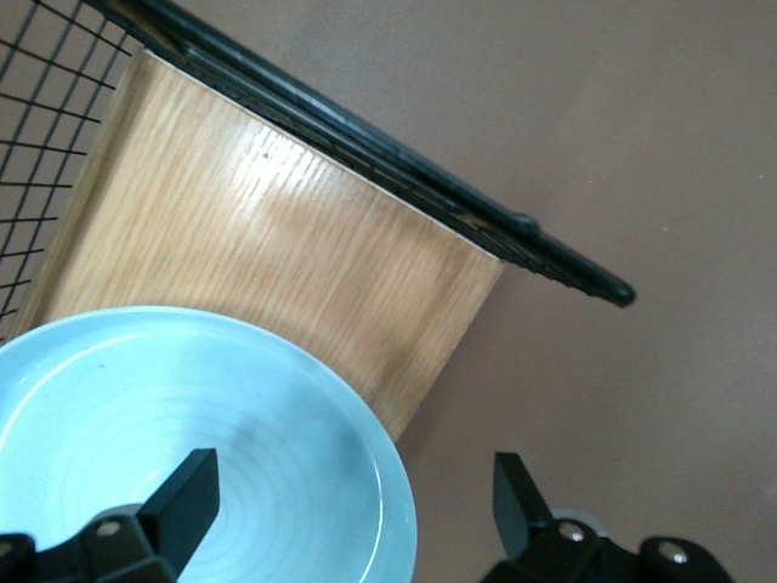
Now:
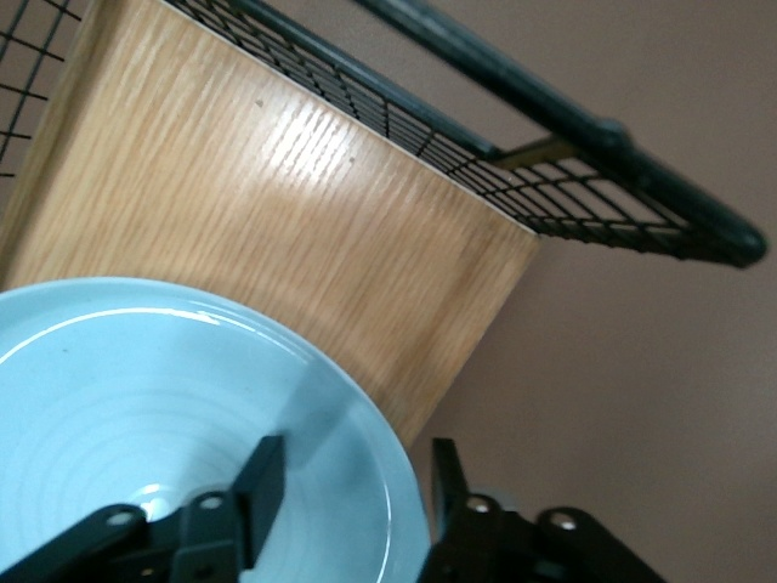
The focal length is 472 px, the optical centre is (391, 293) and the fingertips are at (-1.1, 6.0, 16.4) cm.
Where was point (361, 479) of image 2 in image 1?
[357, 470]
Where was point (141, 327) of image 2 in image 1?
[168, 345]
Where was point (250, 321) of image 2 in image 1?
[258, 338]
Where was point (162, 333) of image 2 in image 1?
[184, 350]
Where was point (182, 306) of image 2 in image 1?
[201, 327]
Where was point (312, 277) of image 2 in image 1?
[312, 299]
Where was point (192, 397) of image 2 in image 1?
[211, 404]
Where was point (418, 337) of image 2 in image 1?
[402, 347]
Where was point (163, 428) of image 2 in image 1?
[186, 429]
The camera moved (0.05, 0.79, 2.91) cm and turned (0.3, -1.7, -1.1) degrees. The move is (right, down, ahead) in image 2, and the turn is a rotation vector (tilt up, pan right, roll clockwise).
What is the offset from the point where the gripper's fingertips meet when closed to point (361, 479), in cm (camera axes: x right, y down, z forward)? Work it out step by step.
Same point in image 1: (357, 470)
Lens distortion: small
With the camera's turn undone = (357, 470) rotated by (-0.3, 1.7, 1.1) degrees = (368, 472)
Shift in x = 368 - 361 = 7 px, too small to triangulate
Depth by eye ≈ 15.9 cm
Right of the camera = (x - centre x) * depth / focal length = (361 - 391) * 15.9 / 472 = -1.0 cm
Down from the camera = (y - centre y) * depth / focal length = (479 - 293) * 15.9 / 472 = 6.3 cm
From the fingertips = (right, down, depth) - fingertips = (-1.0, 6.3, 15.9) - (-1.1, 6.0, 16.4) = (0.1, 0.3, -0.5) cm
Between the fingers? yes
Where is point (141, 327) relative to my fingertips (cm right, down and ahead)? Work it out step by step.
Same point in image 1: (168, 345)
Lens distortion: small
With the camera's turn undone = (168, 345) rotated by (-0.3, 1.7, 1.1) degrees = (184, 343)
Shift in x = 184 - 141 = 43 px
Pixels from centre = 184 - 391 = -207 px
Depth = (focal length * move right - pixels from centre * move ahead) / shift = (472 * 0.05 - (-207) * 2.91) / 43 = (23.6 - (-602.37)) / 43 = 625.97 / 43 = 14.6 cm
Right of the camera = (x - centre x) * depth / focal length = (141 - 391) * 14.6 / 472 = -7.7 cm
Down from the camera = (y - centre y) * depth / focal length = (327 - 293) * 14.6 / 472 = 1.1 cm
From the fingertips = (right, down, depth) - fingertips = (-7.7, 1.1, 14.6) - (-1.1, 6.0, 16.4) = (-6.6, -4.9, -1.8) cm
Between the fingers? no
